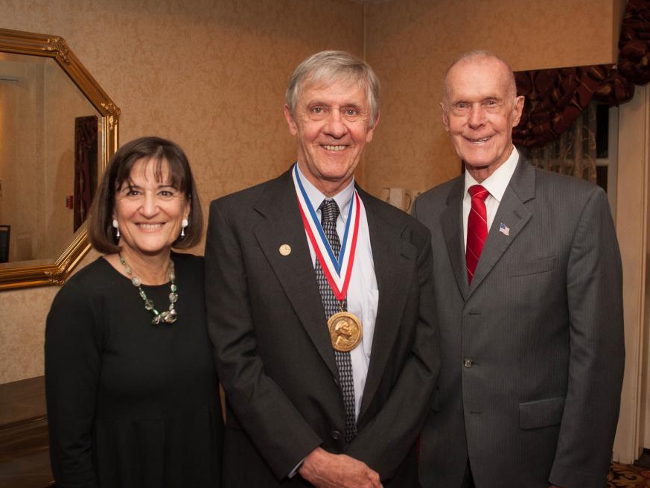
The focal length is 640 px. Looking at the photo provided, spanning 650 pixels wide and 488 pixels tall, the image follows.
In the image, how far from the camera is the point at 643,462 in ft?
13.8

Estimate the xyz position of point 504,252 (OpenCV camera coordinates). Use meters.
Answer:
(0.53, 0.03, 1.88)

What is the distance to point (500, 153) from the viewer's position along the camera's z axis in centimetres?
201

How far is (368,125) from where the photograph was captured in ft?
6.01

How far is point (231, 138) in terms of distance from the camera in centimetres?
428

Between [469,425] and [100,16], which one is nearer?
[469,425]

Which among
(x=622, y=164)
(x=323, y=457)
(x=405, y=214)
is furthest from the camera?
(x=622, y=164)

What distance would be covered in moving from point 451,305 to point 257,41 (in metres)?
3.05

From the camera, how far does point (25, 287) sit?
3.27 metres

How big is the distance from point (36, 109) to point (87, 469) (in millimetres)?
2230

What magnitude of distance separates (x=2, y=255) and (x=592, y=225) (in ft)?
8.83

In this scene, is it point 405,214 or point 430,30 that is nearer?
point 405,214

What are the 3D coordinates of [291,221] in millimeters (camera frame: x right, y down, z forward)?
(-92, -61, 1755)

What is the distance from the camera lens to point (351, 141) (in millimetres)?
1787

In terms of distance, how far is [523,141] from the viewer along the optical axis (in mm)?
4089

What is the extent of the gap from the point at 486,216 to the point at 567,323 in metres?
0.40

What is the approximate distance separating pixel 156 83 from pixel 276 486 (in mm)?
2775

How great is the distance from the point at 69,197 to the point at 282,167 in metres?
1.66

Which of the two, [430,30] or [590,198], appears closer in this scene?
[590,198]

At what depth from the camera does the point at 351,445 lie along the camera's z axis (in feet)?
5.55

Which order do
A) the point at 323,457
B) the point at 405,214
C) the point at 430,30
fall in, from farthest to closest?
1. the point at 430,30
2. the point at 405,214
3. the point at 323,457

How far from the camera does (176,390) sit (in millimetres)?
1700

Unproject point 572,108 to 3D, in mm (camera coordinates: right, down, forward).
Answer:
(1513, -827, 3876)
